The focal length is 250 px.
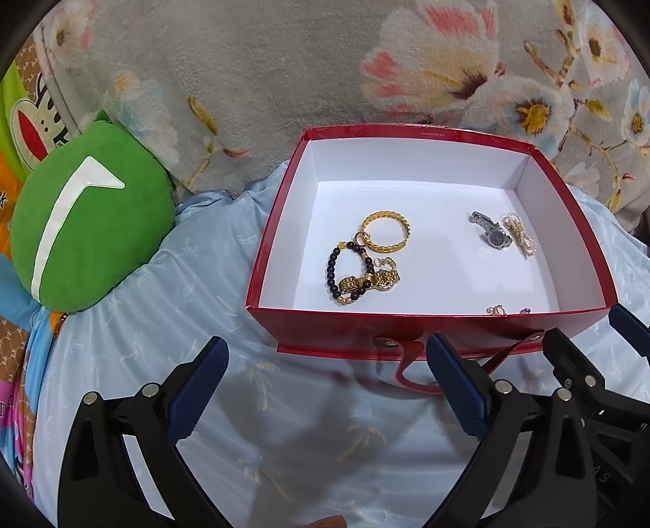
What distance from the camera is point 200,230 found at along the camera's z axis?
33.1cm

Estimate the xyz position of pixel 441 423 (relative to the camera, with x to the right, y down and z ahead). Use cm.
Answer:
(9.6, 13.3, 16.0)

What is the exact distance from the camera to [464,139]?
255mm

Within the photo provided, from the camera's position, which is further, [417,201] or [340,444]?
[417,201]

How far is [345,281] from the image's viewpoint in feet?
0.795

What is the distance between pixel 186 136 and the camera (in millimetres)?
296

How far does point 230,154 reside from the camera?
1.095ft

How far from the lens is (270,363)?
213 mm

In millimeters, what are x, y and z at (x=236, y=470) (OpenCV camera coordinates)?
(-74, 173, 146)

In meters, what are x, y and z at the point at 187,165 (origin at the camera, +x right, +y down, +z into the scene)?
(-0.225, -0.161, 0.342)

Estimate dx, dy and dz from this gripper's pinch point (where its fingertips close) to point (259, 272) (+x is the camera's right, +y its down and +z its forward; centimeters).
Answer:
(-4.7, -2.8, 4.6)

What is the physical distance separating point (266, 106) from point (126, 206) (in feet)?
0.834

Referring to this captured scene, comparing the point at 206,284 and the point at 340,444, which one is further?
the point at 206,284

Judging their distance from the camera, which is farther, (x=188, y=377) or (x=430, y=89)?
(x=430, y=89)

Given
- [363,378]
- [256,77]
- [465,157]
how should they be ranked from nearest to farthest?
[363,378] < [256,77] < [465,157]

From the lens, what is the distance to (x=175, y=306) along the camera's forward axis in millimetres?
262

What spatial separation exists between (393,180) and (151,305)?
0.373 meters

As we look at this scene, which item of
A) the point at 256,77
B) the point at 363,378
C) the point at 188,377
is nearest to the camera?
the point at 188,377

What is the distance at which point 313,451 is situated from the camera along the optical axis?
6.26 inches

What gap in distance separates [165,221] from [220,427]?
323 millimetres

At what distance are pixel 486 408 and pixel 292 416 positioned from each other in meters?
0.168

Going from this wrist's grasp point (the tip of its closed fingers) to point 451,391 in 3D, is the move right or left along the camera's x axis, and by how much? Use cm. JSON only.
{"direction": "right", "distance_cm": 4.9}

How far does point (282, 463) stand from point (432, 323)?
160 mm

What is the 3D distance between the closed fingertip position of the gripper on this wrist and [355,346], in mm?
73

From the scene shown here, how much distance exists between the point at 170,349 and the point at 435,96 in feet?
1.441

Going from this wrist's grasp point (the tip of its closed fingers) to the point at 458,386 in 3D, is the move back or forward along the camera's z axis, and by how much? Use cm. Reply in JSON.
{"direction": "back", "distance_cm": 5.6}

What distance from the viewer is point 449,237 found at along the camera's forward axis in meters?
0.269
